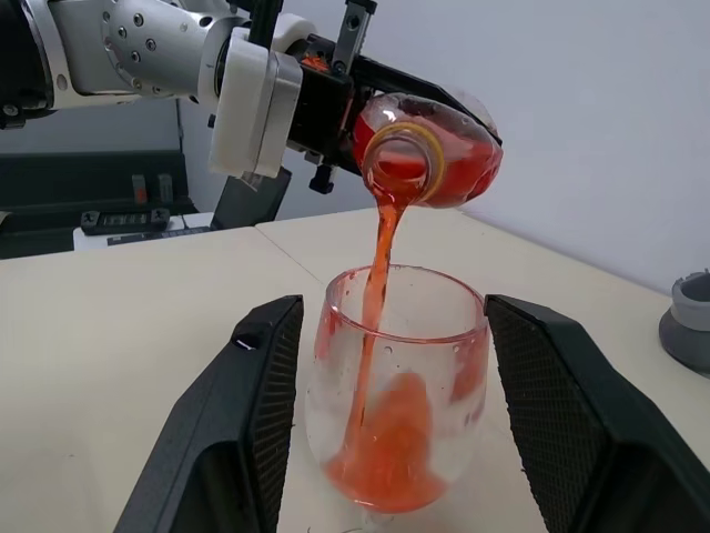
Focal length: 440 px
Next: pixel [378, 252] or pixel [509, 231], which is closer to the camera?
pixel [378, 252]
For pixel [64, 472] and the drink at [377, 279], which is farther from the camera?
pixel [64, 472]
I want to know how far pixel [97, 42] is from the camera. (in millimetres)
225mm
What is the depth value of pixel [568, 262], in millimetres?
675mm
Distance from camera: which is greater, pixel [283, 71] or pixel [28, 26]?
pixel [28, 26]
